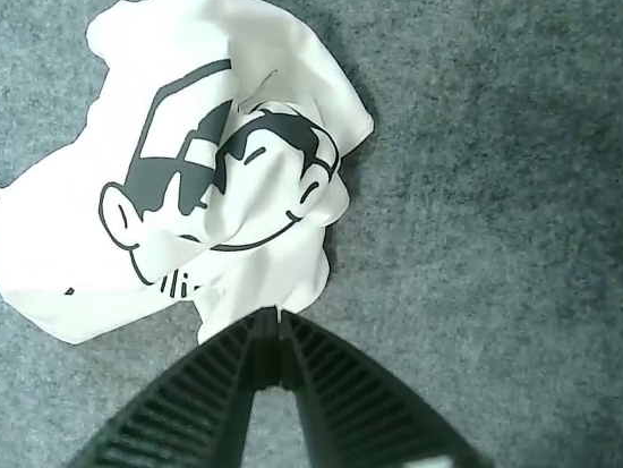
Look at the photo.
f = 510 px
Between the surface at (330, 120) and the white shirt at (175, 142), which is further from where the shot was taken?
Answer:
surface at (330, 120)
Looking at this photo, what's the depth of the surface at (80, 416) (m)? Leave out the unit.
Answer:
0.290
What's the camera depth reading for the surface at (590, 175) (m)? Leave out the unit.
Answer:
0.240
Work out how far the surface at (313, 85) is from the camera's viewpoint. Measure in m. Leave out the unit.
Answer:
0.236
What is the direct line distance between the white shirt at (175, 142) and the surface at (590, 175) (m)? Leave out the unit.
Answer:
0.188
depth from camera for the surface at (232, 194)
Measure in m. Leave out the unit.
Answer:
0.187
